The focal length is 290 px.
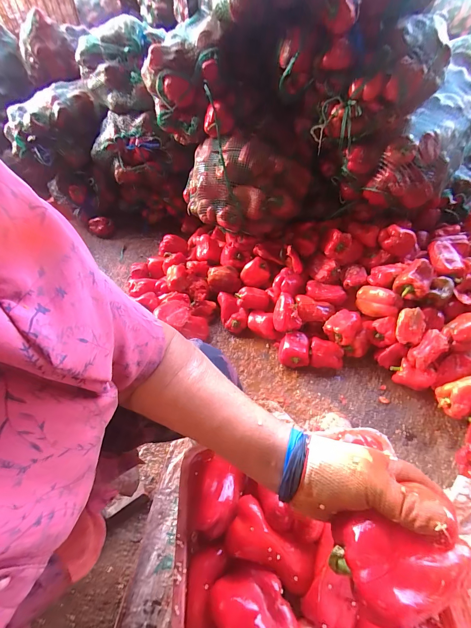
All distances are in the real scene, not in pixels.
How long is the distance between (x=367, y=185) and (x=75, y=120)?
43.86 inches

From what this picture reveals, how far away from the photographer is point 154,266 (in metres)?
1.117

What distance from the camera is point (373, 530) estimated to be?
24.7 cm

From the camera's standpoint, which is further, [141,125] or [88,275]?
[141,125]

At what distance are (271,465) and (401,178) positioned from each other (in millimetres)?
925

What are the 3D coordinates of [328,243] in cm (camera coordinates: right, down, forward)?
(29.9, -22.9, 93.9)

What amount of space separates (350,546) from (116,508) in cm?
62.2

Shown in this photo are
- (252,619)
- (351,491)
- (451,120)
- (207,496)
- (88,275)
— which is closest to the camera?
(88,275)

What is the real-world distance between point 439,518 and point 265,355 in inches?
27.78

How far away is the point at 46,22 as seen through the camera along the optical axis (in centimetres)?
120.8

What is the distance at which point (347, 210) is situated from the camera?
0.995 meters

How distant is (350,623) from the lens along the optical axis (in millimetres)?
360

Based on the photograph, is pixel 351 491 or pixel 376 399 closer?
pixel 351 491

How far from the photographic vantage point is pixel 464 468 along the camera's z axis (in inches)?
27.20

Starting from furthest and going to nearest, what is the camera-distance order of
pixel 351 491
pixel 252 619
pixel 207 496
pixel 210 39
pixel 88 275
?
1. pixel 210 39
2. pixel 207 496
3. pixel 252 619
4. pixel 351 491
5. pixel 88 275

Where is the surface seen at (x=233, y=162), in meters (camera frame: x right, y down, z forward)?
(-0.007, -0.471, 0.905)

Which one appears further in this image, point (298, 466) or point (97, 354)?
point (298, 466)

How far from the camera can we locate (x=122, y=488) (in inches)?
19.01

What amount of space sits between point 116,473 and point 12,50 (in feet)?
6.289

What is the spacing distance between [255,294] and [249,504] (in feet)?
2.052

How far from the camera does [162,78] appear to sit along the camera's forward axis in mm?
838

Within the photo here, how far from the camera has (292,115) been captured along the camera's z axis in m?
0.880

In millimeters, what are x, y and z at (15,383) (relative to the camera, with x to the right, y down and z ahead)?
(-133, 42, 176)
